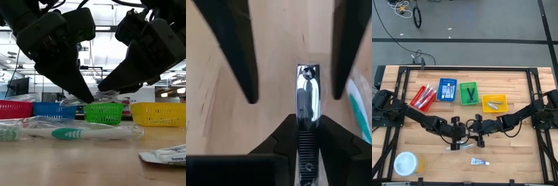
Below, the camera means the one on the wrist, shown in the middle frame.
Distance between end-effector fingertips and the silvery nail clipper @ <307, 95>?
2.5 centimeters

